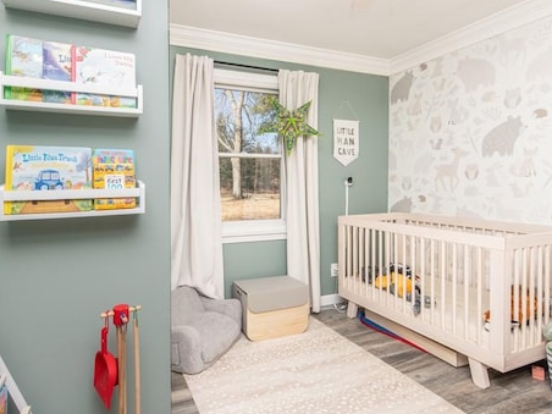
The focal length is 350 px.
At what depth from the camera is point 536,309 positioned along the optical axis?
80.9 inches

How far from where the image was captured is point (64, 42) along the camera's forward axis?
1158 millimetres

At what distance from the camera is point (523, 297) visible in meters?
1.95

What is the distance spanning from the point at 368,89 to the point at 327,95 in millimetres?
486

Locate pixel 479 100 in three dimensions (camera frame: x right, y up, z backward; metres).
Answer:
(1.61, 0.84, -2.78)

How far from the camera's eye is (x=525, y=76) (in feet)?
8.16

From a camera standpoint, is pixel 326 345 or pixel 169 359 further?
pixel 326 345

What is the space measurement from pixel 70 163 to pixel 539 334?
2.55 meters

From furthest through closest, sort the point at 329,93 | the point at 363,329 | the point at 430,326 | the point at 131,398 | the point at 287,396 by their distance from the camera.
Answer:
the point at 329,93, the point at 363,329, the point at 430,326, the point at 287,396, the point at 131,398

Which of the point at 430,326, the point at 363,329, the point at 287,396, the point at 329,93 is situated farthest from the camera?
the point at 329,93

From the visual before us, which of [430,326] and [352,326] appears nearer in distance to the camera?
[430,326]

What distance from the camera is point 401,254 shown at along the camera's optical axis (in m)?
2.95

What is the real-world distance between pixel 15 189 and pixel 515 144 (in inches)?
117

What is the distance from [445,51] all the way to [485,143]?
895mm

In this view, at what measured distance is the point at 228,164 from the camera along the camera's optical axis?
310 cm

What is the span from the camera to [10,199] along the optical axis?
1.02 m

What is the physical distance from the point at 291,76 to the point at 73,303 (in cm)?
254

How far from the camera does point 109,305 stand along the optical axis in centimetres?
123

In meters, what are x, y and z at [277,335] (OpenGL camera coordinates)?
(0.01, -0.98, -2.63)

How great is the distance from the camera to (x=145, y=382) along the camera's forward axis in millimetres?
1282

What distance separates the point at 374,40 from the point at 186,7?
161cm

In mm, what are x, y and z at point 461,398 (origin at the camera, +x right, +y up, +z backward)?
(991, -1030, -1859)

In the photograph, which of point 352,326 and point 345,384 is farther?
point 352,326
